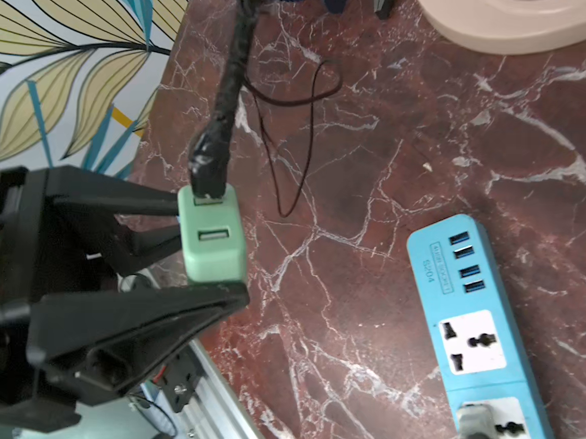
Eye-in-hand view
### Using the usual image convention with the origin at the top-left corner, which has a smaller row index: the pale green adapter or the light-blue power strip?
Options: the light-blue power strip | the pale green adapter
the pale green adapter

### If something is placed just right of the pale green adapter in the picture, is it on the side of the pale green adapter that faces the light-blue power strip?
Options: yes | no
yes

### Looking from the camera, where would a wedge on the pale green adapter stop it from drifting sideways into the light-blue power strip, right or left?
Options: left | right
right

